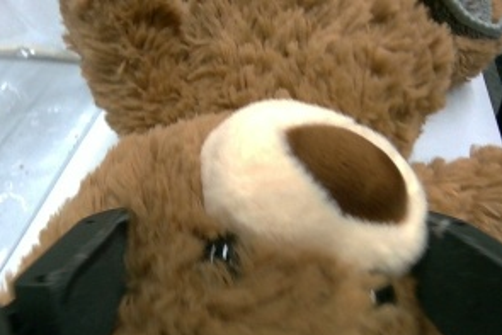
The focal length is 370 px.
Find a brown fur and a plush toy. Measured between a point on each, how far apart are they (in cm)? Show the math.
Brown fur: at (356, 172), depth ≈ 9.2 cm
Plush toy: at (230, 201), depth ≈ 9.0 cm
Offset in the image plane ≈ 3.2 cm
Depth offset = 9.2 - 9.0 = 0.2 cm
Straight-line distance = sqrt(offset in the image plane^2 + depth offset^2) = sqrt(3.2^2 + 0.2^2) = 3.2 cm
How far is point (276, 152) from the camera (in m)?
0.10
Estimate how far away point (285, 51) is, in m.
0.17
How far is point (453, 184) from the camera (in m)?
0.15
